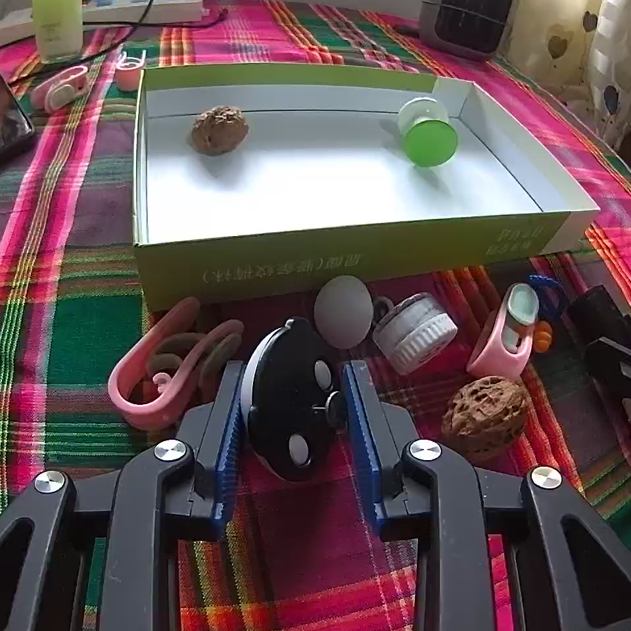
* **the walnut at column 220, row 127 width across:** 2.9 cm
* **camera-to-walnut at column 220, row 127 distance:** 19.4 cm
